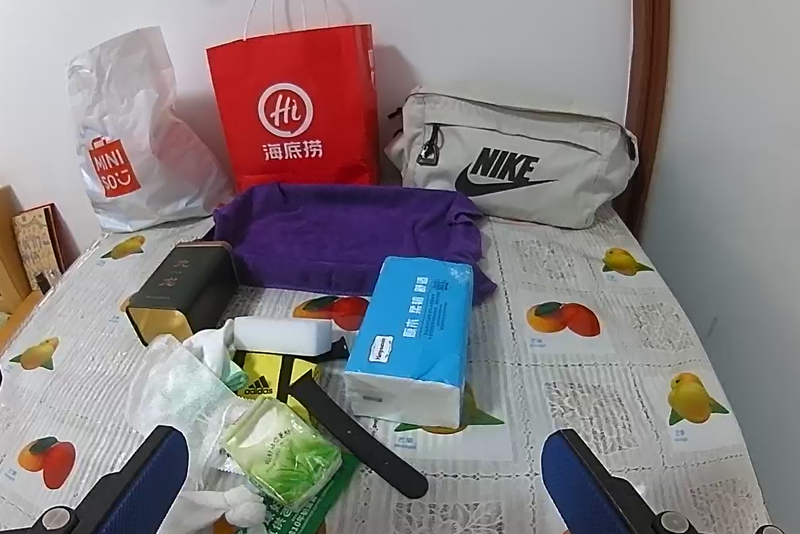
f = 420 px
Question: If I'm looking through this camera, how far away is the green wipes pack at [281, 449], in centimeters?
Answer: Looks like 27.9 centimeters.

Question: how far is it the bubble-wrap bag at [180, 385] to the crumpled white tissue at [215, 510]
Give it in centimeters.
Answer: About 10.8 centimeters apart.

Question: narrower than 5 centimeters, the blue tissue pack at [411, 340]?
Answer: No.

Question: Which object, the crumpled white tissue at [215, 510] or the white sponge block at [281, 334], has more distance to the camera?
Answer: It would be the white sponge block.

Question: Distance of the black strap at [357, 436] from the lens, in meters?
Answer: It's 0.311 meters away.

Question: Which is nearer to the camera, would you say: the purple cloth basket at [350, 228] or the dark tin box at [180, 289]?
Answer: It's the dark tin box.

